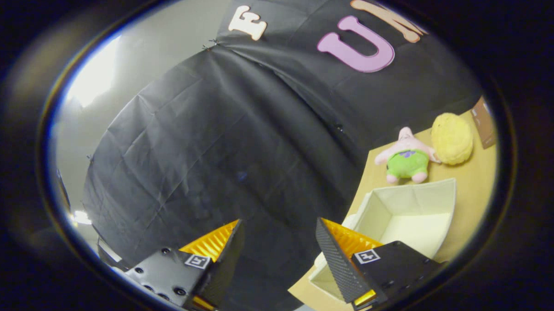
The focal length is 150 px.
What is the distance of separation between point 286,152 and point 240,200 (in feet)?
1.102

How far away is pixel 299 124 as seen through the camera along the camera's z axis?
30.04 inches

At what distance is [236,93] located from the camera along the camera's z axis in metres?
0.726

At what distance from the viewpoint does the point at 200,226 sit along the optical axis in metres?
0.549

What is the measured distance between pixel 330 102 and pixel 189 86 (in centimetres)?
78.5

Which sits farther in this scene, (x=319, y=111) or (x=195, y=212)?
(x=319, y=111)

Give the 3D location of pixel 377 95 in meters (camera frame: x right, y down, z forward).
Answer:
(0.462, -0.331, 0.532)

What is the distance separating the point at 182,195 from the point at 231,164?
11.17 inches

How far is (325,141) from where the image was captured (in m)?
0.771

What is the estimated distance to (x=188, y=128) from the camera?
0.627m

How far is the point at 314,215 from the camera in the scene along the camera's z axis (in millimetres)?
685

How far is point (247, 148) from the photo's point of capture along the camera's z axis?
688 mm

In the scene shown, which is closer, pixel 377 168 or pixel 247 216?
pixel 377 168

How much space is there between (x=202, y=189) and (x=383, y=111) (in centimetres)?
94.0

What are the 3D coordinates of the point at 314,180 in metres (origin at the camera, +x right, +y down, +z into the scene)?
(0.187, 0.145, 0.726)

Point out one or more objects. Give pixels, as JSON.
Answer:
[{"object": "wooden table", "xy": [474, 189]}, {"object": "yellow fluffy ball", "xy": [452, 138]}, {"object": "storage box", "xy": [435, 194]}]

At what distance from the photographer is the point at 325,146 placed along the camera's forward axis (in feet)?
2.525

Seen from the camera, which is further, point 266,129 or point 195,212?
point 266,129
